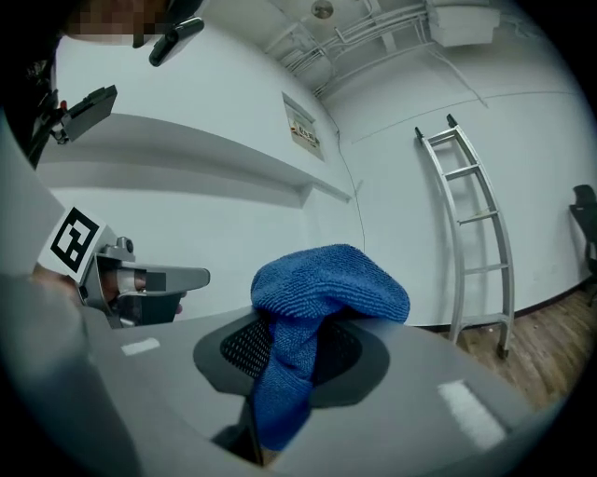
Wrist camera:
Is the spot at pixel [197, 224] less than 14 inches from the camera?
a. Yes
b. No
b. No

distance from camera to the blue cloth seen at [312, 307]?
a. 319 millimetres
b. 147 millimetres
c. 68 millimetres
c. 68 millimetres

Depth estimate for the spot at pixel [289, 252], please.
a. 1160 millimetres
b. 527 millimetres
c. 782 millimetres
c. 782 millimetres

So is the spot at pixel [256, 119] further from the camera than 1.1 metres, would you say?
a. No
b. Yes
a. No

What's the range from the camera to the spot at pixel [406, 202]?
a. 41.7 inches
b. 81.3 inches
a. 41.7 inches

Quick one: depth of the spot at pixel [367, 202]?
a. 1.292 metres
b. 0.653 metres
a. 1.292 metres

